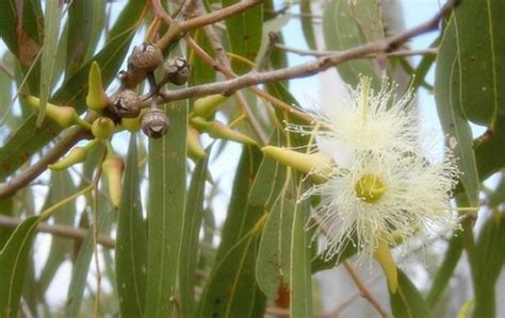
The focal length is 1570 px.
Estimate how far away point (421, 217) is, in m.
0.332
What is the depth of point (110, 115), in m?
0.321
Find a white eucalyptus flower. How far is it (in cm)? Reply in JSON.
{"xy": [384, 200], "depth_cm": 32.8}
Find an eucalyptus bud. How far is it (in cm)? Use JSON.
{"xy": [303, 162], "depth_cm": 31.4}
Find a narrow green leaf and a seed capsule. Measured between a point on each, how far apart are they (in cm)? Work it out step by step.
Narrow green leaf: pixel (454, 111), depth ≈ 33.9 cm
Seed capsule: pixel (146, 56), depth ≈ 31.4 cm
Offset in the image plane ≈ 6.6 cm
Depth offset = 33.9 - 31.4 = 2.5 cm
Distance = √(offset in the image plane² + depth offset²) = √(6.6² + 2.5²) = 7.1 cm
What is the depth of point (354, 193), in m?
0.325
